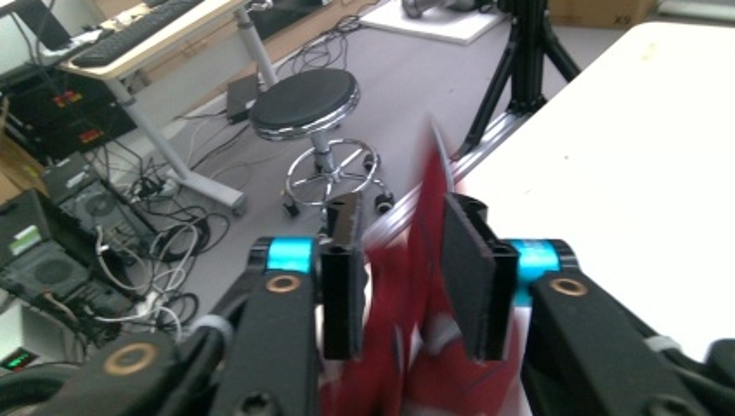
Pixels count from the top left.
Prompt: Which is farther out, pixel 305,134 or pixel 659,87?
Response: pixel 305,134

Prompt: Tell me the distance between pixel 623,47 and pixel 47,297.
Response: 1427 mm

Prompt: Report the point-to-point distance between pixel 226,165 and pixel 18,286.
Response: 852 mm

